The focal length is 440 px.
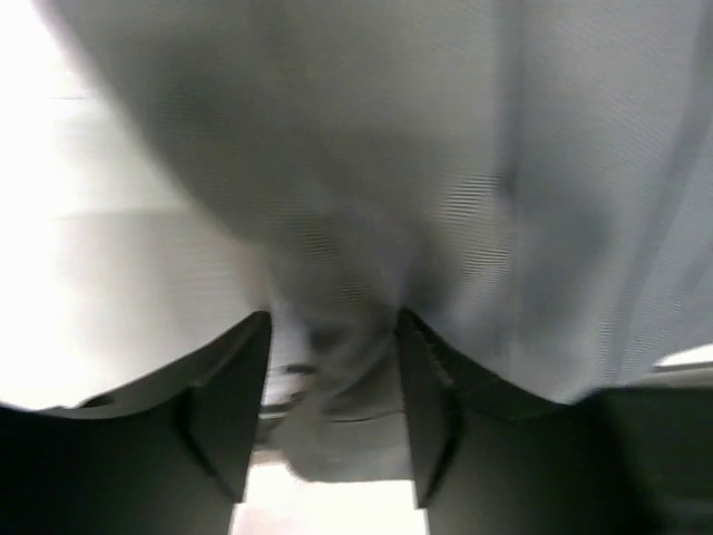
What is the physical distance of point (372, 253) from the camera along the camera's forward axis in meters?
0.142

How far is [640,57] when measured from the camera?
0.112m

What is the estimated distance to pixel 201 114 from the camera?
0.105 metres

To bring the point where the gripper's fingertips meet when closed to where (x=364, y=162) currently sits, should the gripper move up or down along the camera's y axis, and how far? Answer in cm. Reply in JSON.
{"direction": "up", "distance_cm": 4.7}

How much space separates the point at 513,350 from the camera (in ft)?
0.600

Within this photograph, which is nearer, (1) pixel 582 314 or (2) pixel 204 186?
(2) pixel 204 186

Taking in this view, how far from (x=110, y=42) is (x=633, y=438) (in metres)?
0.114

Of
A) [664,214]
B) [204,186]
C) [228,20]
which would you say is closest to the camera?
[228,20]

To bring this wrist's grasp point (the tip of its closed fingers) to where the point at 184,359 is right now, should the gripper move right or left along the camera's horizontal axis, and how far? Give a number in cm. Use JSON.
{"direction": "left", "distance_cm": 3.2}

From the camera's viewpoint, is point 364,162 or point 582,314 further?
point 582,314

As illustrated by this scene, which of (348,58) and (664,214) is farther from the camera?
(664,214)

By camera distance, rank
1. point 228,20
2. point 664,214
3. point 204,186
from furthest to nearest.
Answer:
point 664,214 → point 204,186 → point 228,20

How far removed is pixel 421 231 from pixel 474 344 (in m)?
0.060

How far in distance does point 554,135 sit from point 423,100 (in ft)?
0.136

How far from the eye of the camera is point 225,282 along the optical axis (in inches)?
5.55

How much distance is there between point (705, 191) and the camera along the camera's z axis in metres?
0.145

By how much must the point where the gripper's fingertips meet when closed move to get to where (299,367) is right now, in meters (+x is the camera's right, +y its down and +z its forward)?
(-0.013, 0.020, 0.019)

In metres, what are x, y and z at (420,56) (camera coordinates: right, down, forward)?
(0.017, -0.052, 0.104)

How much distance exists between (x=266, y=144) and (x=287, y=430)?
0.412 feet

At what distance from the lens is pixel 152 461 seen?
6.2 cm

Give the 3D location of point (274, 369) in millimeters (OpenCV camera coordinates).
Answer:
(-28, 38, 168)

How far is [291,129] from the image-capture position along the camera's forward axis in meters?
0.112

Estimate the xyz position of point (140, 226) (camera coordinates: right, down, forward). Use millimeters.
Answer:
(-58, -13, 122)

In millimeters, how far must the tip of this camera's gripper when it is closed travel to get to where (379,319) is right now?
19

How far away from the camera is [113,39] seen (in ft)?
0.307

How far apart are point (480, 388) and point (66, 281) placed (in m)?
0.119

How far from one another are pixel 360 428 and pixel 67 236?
131 mm
